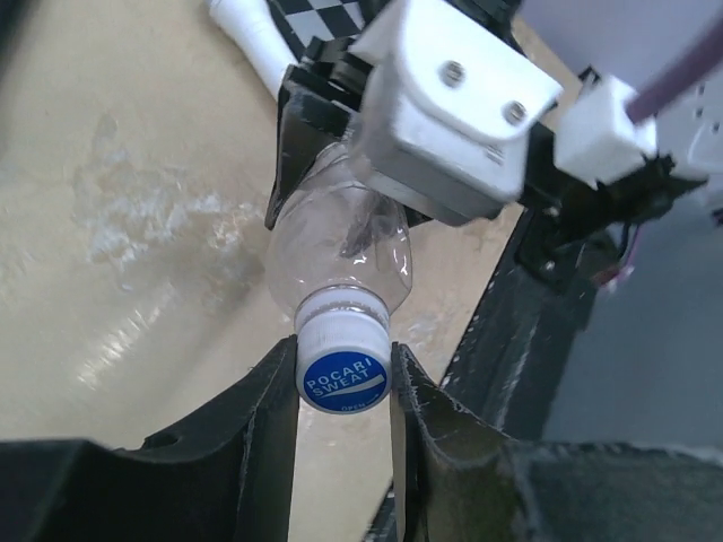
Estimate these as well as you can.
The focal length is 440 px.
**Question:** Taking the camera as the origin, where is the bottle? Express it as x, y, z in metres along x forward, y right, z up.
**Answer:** 0.154, -0.010, 0.007

